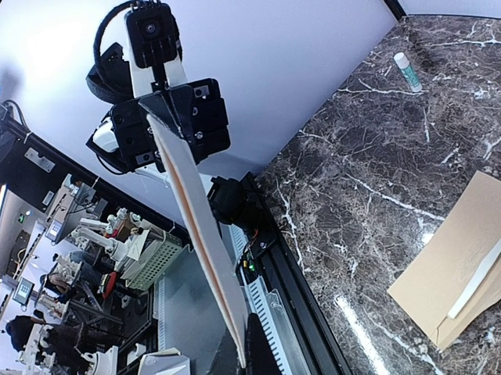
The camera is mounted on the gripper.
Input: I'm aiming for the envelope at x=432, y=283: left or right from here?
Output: Right.
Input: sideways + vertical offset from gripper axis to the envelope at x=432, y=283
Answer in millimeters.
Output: 238 millimetres to the right, 136 millimetres down.
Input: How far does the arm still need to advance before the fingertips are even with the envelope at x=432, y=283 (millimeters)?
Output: 127 millimetres.
